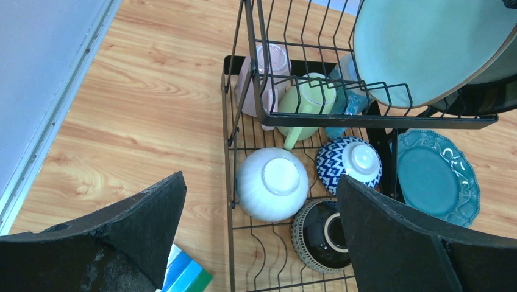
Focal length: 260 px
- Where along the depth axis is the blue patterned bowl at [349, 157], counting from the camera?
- 0.421 m from the camera.
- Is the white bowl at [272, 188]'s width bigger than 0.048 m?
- yes
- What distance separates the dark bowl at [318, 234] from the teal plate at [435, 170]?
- I'd say 0.317 m.
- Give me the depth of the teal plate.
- About 0.521 m.
